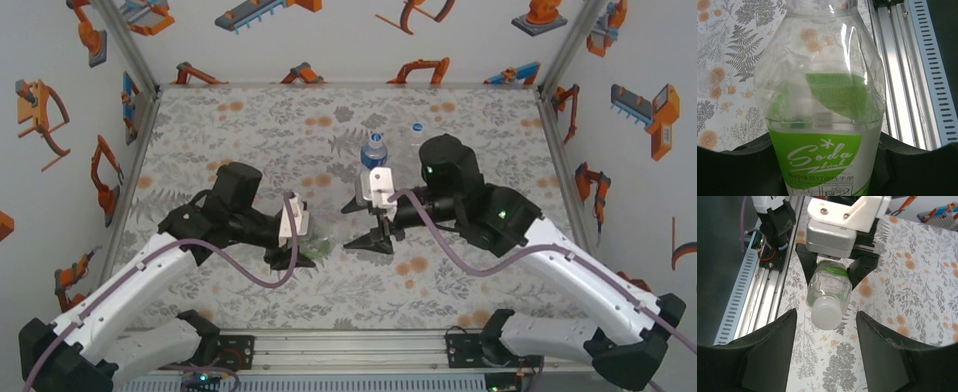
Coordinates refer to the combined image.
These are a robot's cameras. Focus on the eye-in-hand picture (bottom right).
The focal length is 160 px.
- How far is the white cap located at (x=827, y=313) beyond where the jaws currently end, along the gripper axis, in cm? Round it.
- About 1 cm.
